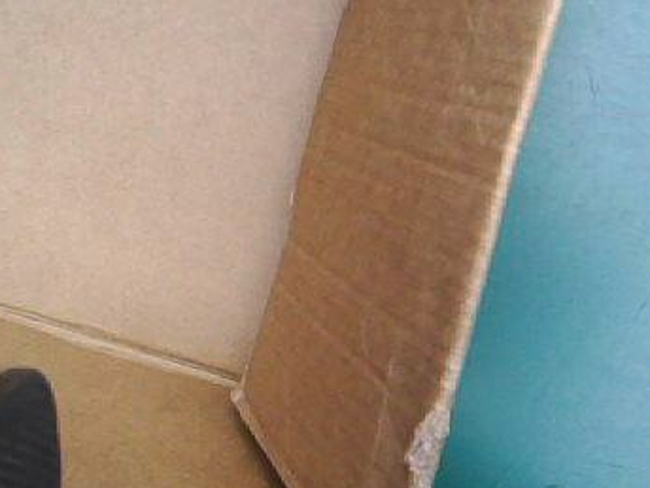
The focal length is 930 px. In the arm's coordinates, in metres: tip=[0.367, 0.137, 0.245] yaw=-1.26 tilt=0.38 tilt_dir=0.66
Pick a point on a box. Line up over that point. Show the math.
Box: at (65, 154)
Going straight down, the gripper lands at: (414, 368)
Offset right in the picture ≈ -0.119 m
Offset up in the picture ≈ 0.041 m
Picture right, in the arm's axes = (cos(yaw), sin(yaw)) = (cos(-1.26), sin(-1.26)) = (0.306, -0.952)
Picture up, in the arm's axes = (-sin(yaw), cos(yaw)) = (0.952, 0.306)
Move = offset right * picture right + offset up * picture up = -0.119 * (0.306, -0.952) + 0.041 * (0.952, 0.306) = (0.003, 0.126) m
Target = tip + move = (0.367, 0.137) + (0.003, 0.126) = (0.370, 0.263) m
Distance to move = sqrt(0.003^2 + 0.126^2) = 0.126 m
Lined up before moving (within 0.02 m)? 0.126 >= 0.02, so no
